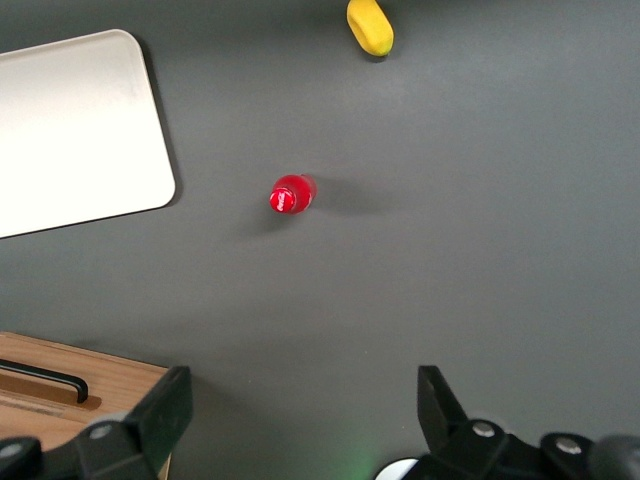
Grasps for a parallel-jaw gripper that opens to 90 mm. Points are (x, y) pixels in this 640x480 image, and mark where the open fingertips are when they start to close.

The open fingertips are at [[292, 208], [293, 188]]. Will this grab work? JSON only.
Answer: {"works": false, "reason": "too_narrow"}

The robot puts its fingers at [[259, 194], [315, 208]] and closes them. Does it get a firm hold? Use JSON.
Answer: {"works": true}

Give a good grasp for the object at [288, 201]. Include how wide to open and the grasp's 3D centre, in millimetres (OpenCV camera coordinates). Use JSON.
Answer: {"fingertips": [[264, 195], [311, 201]], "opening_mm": 57, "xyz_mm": [-44, -51, 469]}

